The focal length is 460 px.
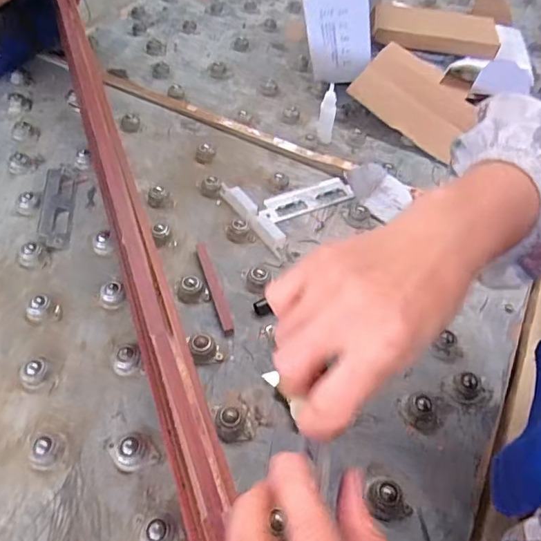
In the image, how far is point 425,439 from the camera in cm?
42.5

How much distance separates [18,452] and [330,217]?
1.359 ft

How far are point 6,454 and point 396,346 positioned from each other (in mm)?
360

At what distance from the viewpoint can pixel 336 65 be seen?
0.751 metres

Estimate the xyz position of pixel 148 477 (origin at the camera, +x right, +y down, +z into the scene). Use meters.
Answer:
(-0.102, 0.172, 0.390)

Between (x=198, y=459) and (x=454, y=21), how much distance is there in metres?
0.872

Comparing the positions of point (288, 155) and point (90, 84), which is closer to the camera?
point (90, 84)

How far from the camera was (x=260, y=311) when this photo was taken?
19.37 inches

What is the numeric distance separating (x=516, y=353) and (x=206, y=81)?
60.8 centimetres

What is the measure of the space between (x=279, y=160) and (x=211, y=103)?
17.5 centimetres

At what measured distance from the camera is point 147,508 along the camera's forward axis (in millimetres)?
377

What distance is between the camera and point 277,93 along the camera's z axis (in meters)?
0.750

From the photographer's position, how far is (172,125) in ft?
2.262

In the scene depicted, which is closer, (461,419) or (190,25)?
(461,419)

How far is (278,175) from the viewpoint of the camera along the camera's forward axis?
1.985ft

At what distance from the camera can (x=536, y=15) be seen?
99.9cm

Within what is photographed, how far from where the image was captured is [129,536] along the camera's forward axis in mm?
367

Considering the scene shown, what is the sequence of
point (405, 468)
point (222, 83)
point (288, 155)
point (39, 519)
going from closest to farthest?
1. point (39, 519)
2. point (405, 468)
3. point (288, 155)
4. point (222, 83)

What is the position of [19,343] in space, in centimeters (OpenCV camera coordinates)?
(-25.0, 7.2, 45.7)

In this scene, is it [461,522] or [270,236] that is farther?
[270,236]

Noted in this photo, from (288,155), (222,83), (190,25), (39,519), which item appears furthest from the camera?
(190,25)

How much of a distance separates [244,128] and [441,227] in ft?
1.610

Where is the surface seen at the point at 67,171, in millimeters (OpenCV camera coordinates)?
(-273, -134, 606)
